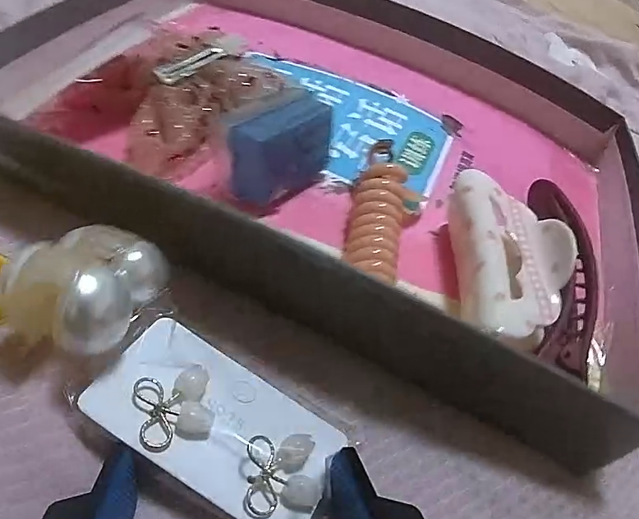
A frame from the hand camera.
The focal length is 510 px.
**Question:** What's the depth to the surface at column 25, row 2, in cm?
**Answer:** 27.9

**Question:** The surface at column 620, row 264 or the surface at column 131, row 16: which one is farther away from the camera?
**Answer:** surface at column 131, row 16

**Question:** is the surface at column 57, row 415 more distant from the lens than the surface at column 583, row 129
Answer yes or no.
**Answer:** No

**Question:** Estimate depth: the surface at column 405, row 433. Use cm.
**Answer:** 13.8

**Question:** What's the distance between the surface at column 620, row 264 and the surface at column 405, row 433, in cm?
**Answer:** 14.2

